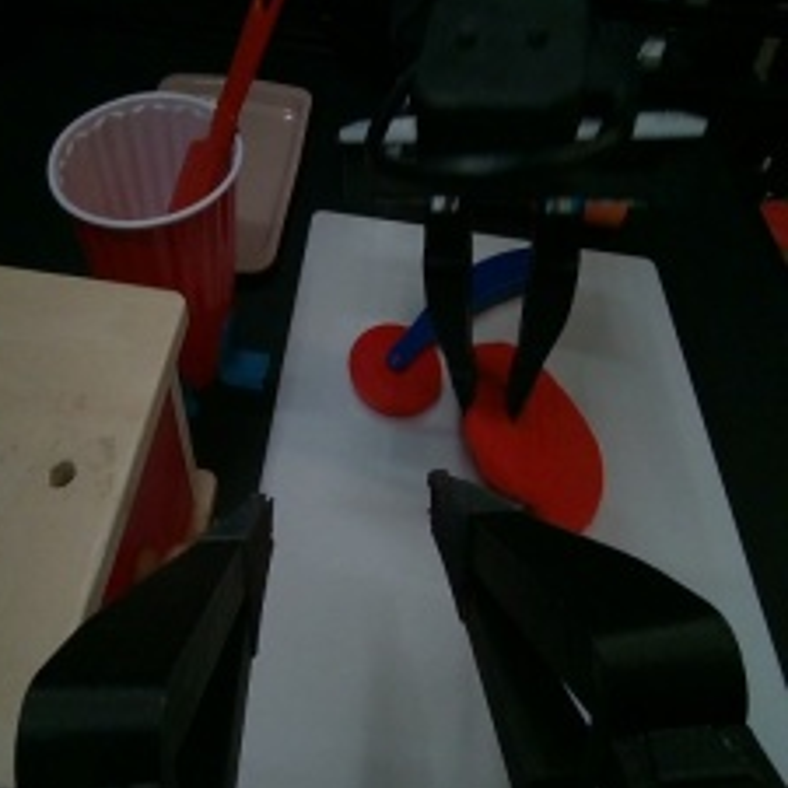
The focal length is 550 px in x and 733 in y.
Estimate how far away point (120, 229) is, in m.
0.252
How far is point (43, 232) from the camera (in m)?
0.414
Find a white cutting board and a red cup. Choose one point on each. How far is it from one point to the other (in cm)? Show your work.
White cutting board: pixel (369, 712), depth ≈ 25.9 cm
Red cup: pixel (113, 169), depth ≈ 31.4 cm
Offset in the image plane ≈ 25.7 cm
Depth offset = 31.4 − 25.9 = 5.5 cm
Total distance = √(offset in the image plane² + depth offset²) = √(25.7² + 5.5²) = 26.3 cm
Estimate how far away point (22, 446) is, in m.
0.187
